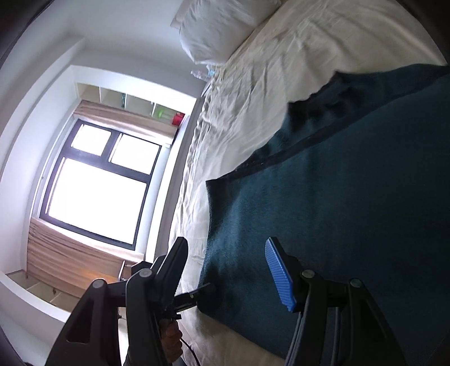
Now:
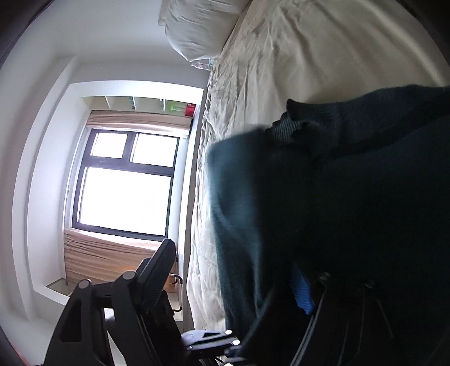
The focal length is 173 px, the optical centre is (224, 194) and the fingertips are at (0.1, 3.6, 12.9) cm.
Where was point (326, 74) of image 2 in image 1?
[363, 59]
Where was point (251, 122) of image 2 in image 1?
[275, 103]
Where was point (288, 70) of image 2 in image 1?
[323, 58]
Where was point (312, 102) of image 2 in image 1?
[355, 73]
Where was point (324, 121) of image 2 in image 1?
[368, 84]
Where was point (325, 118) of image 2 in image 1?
[369, 81]
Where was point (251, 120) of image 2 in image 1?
[275, 102]
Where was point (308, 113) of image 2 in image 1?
[355, 78]
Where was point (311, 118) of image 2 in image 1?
[356, 82]
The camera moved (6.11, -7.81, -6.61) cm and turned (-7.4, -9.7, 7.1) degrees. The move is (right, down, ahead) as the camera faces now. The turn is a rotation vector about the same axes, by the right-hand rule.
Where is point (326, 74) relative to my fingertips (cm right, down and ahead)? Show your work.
In image 1: (363, 59)
Lens distortion: too large to triangulate
Depth ≈ 11.9 cm
Right of the camera ≈ 10.3 cm
Down from the camera ≈ -12.1 cm
From the fingertips = (right, down, depth) - fingertips = (10.3, -12.1, 11.9) - (0.1, 3.6, 12.9) = (10.2, -15.7, -1.0) cm
Is that point where the fingertips would close? no
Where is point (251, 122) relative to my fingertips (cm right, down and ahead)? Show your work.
In image 1: (275, 103)
Lens distortion: too large to triangulate
Depth ≈ 29.4 cm
Right of the camera ≈ 4.9 cm
Down from the camera ≈ -13.2 cm
From the fingertips = (right, down, depth) - fingertips = (4.9, -13.2, 29.4) - (0.1, 3.6, 12.9) = (4.8, -16.8, 16.5) cm
Is that point where the fingertips would close? no
